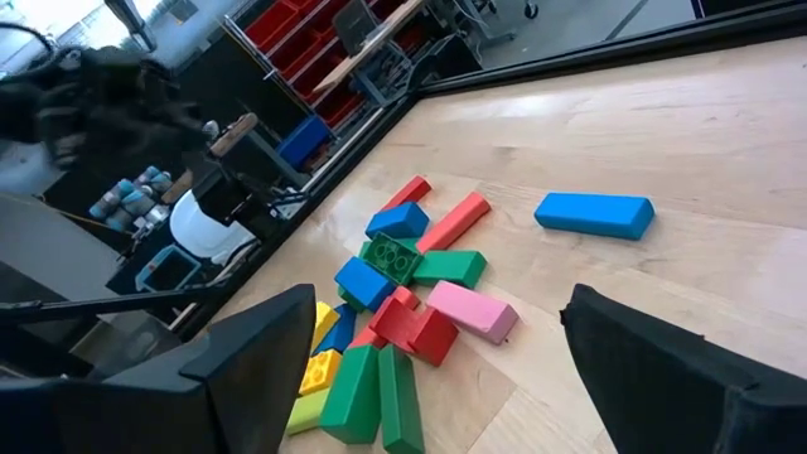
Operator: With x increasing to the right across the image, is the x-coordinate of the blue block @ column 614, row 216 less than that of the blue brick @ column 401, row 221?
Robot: no
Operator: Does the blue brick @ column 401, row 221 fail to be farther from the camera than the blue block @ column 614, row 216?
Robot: no
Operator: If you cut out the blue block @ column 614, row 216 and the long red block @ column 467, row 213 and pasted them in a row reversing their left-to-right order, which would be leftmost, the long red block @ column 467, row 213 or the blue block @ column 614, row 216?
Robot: the blue block
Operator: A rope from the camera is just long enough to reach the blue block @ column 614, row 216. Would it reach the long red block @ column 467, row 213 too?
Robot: no
